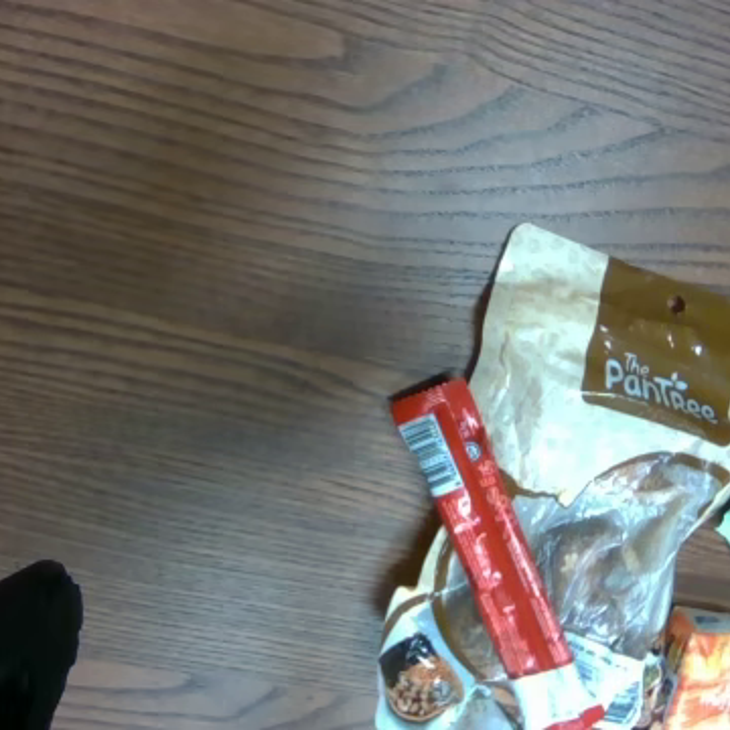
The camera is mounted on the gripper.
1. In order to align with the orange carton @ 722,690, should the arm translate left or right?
right
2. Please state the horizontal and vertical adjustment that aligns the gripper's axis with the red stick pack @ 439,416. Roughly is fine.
0.01 metres right, 0.06 metres down
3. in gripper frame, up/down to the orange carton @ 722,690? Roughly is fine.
0.20 metres down
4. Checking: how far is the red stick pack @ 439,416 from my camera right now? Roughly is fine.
roughly 0.27 metres
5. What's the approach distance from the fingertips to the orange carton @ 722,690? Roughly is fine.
roughly 0.14 metres
